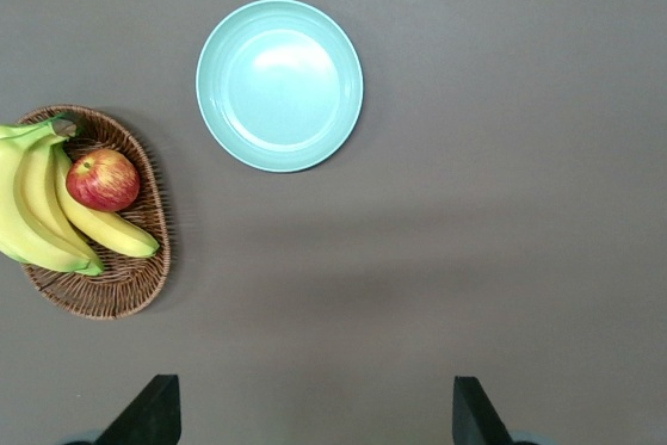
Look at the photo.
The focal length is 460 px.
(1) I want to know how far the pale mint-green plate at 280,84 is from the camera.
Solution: about 55.9 cm
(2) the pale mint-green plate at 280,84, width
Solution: about 19.8 cm
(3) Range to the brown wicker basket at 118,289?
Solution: about 61.8 cm
